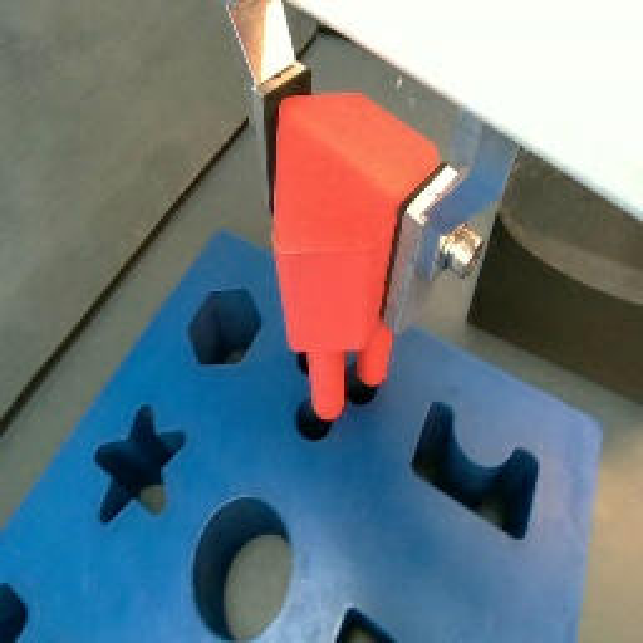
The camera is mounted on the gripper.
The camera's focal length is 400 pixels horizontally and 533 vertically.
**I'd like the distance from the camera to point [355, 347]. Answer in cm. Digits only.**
13.2

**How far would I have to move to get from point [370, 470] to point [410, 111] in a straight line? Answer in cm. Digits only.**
29.3

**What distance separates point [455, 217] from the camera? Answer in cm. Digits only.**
10.3

